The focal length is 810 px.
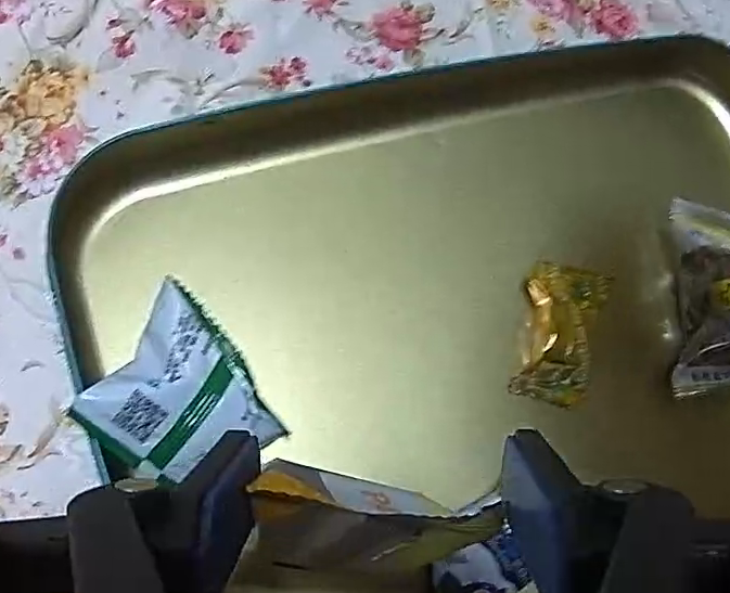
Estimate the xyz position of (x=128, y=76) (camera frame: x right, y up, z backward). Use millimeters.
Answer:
(-91, 83, -292)

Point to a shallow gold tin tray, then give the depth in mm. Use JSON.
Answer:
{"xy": [381, 162], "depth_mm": 303}

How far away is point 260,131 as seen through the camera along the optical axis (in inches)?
11.16

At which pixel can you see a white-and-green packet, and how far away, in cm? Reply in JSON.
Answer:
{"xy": [175, 389], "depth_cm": 22.7}

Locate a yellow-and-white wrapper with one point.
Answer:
(370,525)

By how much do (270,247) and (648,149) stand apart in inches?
6.72

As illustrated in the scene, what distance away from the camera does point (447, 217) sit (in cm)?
30.2

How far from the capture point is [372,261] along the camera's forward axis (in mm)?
290

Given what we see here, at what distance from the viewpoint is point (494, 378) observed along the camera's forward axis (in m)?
0.286

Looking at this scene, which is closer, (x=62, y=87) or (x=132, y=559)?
(x=132, y=559)

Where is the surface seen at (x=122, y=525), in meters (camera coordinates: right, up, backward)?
(-0.029, -0.028, -0.092)

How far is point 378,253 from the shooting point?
0.291 metres

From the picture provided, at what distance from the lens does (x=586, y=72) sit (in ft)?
1.072

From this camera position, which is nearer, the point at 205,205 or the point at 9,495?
the point at 9,495

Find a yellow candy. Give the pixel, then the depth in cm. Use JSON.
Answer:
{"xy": [556, 343], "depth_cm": 29.3}

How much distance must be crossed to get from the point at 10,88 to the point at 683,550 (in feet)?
0.919

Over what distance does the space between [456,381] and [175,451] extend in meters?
0.104

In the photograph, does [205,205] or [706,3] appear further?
[706,3]

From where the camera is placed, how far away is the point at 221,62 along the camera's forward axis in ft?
0.992

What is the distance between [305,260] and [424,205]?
0.051m

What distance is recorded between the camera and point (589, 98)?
1.092 ft
